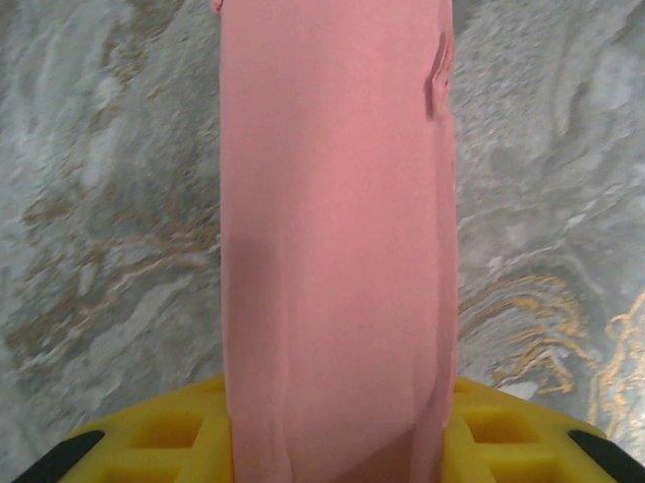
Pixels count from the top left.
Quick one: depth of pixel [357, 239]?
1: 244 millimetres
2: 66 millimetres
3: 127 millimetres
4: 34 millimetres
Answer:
2
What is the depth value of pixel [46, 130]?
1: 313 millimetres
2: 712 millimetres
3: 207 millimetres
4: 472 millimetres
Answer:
3
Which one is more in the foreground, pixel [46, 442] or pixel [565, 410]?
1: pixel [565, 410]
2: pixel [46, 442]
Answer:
1
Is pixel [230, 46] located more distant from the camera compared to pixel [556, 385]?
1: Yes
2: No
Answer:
2
